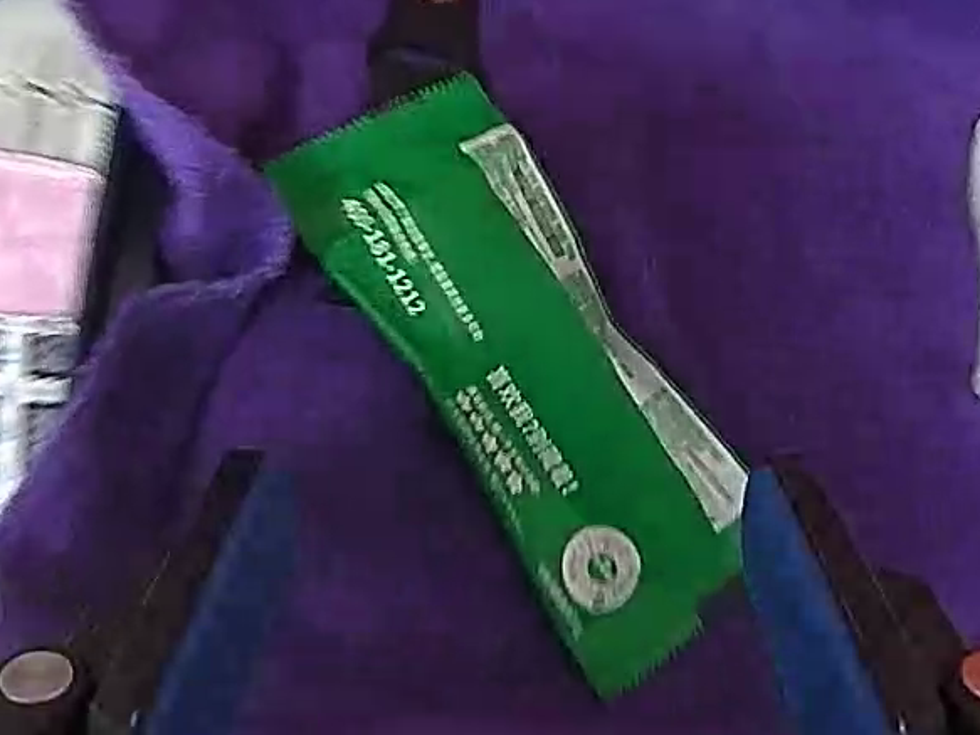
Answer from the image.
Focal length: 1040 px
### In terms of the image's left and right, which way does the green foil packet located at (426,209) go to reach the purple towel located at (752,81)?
Right

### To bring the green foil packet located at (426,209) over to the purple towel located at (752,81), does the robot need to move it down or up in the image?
Up

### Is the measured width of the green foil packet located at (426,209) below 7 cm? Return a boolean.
True

